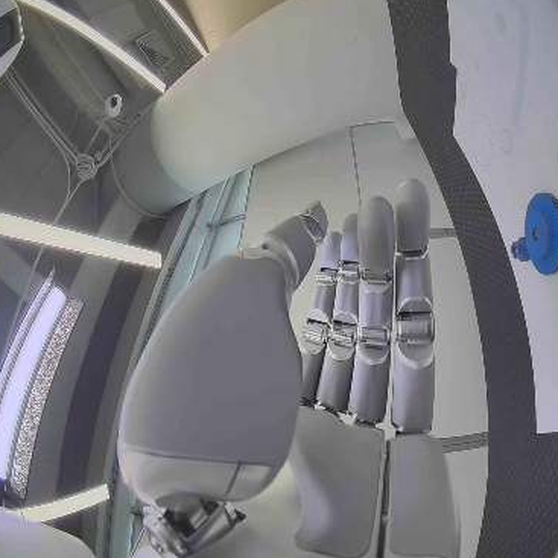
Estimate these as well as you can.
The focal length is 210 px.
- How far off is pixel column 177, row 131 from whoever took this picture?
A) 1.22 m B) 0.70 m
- A
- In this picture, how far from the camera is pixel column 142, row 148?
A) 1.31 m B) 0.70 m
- A
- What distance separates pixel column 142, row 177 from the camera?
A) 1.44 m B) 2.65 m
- A
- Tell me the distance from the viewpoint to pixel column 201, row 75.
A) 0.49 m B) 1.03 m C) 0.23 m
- B
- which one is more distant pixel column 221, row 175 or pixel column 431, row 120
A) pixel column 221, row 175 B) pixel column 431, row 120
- A
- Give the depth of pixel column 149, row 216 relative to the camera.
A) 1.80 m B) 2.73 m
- A
